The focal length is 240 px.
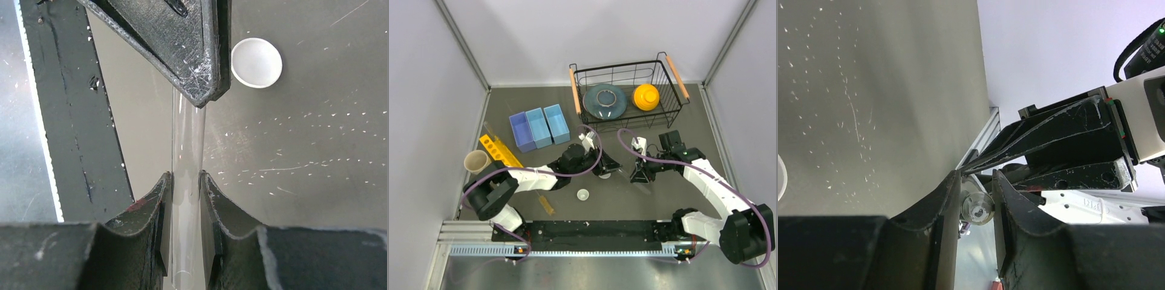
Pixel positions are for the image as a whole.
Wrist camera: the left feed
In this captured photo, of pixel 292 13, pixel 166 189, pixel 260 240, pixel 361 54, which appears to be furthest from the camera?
pixel 292 13

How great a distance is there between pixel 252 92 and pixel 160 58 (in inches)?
6.56

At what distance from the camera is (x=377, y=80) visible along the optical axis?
20.8 cm

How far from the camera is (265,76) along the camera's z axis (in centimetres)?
23.5

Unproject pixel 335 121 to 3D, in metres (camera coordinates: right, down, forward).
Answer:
(0.132, -0.024, 0.218)

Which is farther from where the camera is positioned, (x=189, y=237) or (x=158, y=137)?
(x=158, y=137)

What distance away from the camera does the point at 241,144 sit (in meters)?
0.248

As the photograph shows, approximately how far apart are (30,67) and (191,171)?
36.0 centimetres

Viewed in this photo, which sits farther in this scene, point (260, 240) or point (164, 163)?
point (164, 163)

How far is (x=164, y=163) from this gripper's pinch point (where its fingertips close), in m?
0.133

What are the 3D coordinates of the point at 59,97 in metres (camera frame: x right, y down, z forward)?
(-0.191, -0.071, 0.337)

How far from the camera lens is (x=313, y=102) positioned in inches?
8.87

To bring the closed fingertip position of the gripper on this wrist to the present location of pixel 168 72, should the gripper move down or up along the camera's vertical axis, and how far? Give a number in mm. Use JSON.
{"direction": "up", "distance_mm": 52}

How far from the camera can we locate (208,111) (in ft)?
0.862

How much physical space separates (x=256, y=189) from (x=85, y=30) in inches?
12.31

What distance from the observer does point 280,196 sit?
0.232m

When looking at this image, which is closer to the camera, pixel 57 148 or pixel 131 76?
pixel 131 76

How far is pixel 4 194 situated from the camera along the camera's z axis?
14.43 inches

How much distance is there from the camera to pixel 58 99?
0.337 m

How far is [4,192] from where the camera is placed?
36.7 centimetres

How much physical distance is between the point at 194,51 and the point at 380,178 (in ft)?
0.676

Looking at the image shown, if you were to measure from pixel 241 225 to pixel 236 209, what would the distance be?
1.7cm

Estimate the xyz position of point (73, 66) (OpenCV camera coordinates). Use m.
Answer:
(-0.170, -0.115, 0.333)

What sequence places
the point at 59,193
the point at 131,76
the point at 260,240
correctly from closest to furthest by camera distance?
the point at 260,240 < the point at 131,76 < the point at 59,193

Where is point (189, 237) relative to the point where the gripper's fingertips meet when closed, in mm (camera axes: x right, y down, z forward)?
(1, 44, 18)

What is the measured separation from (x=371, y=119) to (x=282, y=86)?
0.083 metres

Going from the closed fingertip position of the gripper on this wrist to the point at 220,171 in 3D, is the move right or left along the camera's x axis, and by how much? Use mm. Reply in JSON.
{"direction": "right", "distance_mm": 33}
